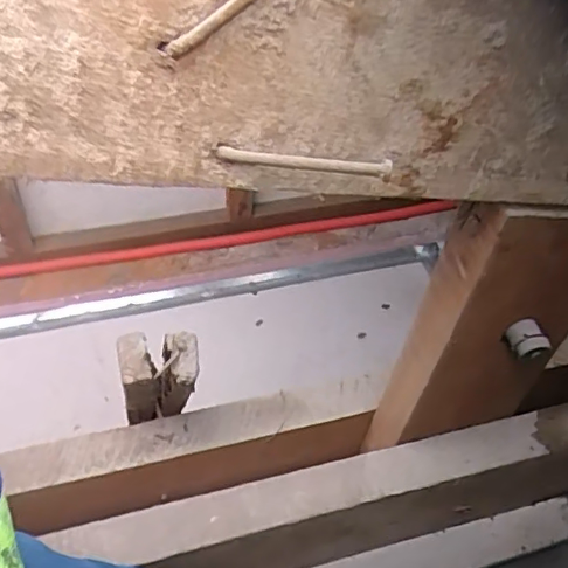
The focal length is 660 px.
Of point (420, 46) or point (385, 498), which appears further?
point (385, 498)

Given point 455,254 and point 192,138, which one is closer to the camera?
point 192,138

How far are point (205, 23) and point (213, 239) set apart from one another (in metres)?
1.14

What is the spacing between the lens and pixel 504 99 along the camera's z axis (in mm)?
313

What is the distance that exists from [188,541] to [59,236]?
917 millimetres

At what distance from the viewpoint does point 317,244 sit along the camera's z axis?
144.5 centimetres

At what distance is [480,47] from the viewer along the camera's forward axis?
0.935ft

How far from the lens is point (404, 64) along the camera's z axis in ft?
0.92

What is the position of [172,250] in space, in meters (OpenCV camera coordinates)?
(-0.227, -0.067, 1.337)

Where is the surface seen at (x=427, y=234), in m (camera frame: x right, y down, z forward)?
(0.315, -0.109, 1.443)

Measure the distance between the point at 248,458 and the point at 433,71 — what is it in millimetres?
403

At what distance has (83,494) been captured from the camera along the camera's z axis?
563 mm

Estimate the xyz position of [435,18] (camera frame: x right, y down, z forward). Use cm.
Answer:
(6.1, -10.8, 26.9)

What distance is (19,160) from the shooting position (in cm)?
25.8

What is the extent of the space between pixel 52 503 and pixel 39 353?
2.495 feet

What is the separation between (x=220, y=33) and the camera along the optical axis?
24.2cm

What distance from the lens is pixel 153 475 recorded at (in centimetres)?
56.8

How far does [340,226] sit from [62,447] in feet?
3.14

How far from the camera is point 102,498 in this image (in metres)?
0.57

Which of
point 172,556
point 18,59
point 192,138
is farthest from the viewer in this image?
point 172,556

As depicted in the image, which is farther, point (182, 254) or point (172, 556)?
point (182, 254)

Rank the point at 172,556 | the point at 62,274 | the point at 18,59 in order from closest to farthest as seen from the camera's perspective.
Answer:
1. the point at 18,59
2. the point at 172,556
3. the point at 62,274

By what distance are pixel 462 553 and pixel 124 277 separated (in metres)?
0.79
